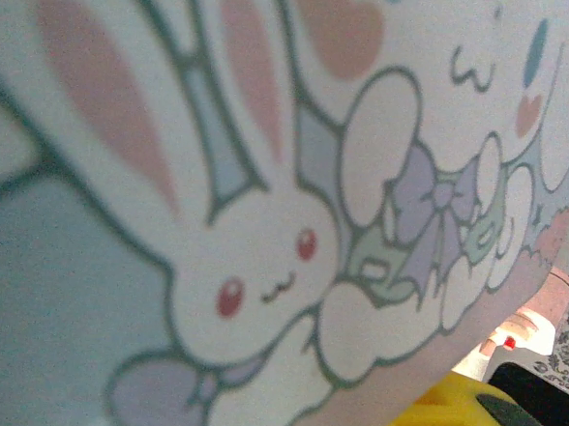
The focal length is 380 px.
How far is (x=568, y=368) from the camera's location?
479 millimetres

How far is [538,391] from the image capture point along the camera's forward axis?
14.7 centimetres

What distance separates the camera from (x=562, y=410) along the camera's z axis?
0.457ft

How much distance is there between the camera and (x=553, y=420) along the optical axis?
13.8 centimetres

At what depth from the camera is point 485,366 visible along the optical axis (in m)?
0.456

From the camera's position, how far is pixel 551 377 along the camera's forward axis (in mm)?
487

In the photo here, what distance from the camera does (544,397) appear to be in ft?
0.475

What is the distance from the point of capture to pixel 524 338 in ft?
1.251

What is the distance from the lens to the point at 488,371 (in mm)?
473
